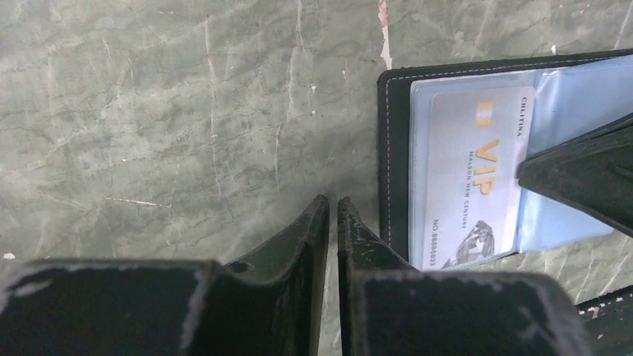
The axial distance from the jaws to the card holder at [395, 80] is 33 millimeters.
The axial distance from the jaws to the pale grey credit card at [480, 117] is 31 millimeters.
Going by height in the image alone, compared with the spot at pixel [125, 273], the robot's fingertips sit higher.
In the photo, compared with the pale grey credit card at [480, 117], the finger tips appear lower.
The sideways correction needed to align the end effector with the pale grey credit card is 63 millimeters right.
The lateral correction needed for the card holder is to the right.
